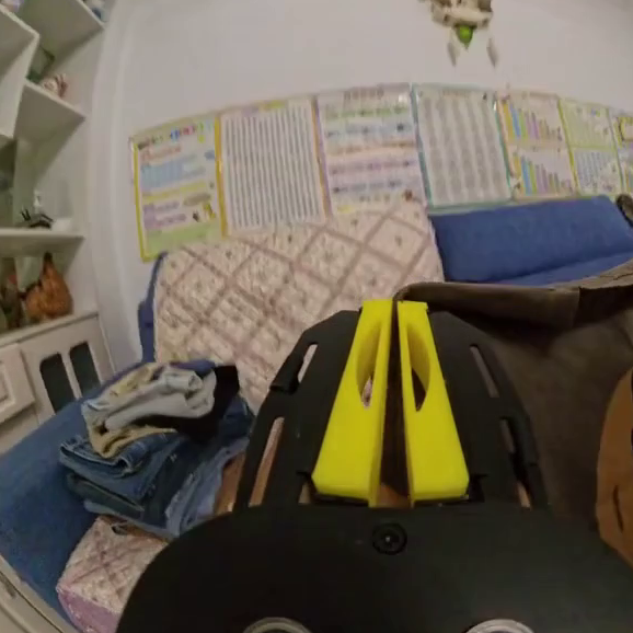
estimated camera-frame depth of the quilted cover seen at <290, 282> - 169.8 centimetres.
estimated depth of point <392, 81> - 205.6 centimetres.
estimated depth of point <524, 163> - 208.9 centimetres.
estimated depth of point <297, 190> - 228.7 centimetres.
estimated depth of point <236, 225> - 236.3 centimetres.
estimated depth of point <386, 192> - 223.8 centimetres.
